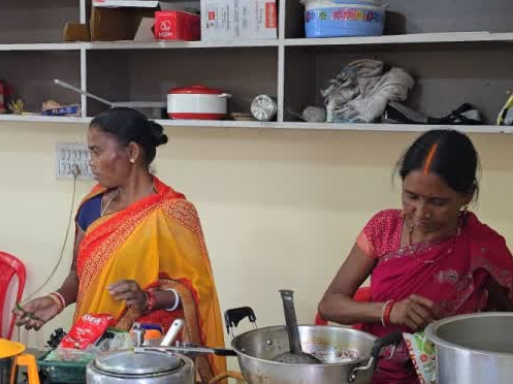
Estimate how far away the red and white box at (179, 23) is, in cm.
266.0
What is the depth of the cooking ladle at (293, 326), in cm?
133.5
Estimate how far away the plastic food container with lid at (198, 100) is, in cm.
268.4
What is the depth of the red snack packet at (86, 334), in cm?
190.4
